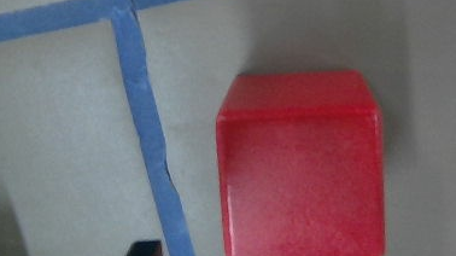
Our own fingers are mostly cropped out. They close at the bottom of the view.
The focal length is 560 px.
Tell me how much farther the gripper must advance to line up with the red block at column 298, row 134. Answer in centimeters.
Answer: 0.9cm
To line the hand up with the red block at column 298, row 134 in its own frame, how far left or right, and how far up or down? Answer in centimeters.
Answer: left 0.9cm; up 3.1cm
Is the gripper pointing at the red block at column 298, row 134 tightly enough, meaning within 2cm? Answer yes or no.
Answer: no
